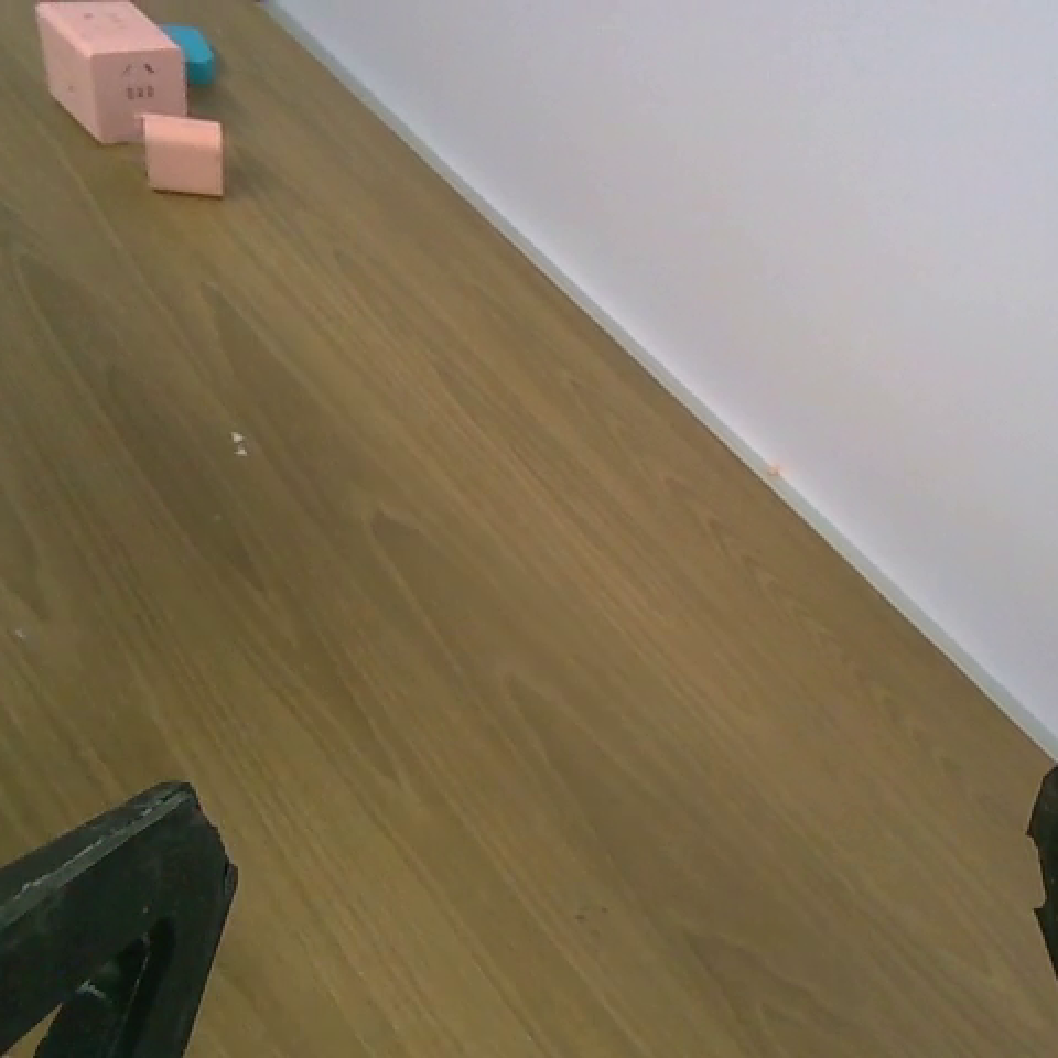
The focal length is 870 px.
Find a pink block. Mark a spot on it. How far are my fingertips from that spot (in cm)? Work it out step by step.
Where the fingertips would meet: at (629, 828), depth ≈ 9.6 cm
Pink block: at (115, 71), depth ≈ 51.9 cm
Ahead = object depth - fingertip depth = 51.9 - 9.6 = 42.3 cm
Right of the fingertips ≈ -31.1 cm
Down from the fingertips ≈ -31.3 cm
Straight-line distance = sqrt(ahead^2 + right^2 + down^2) = sqrt(42.3^2 + (-31.1)^2 + (-31.3)^2) = 61.1 cm
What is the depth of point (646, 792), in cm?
38.7
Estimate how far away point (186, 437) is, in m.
0.427
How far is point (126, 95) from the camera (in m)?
0.534
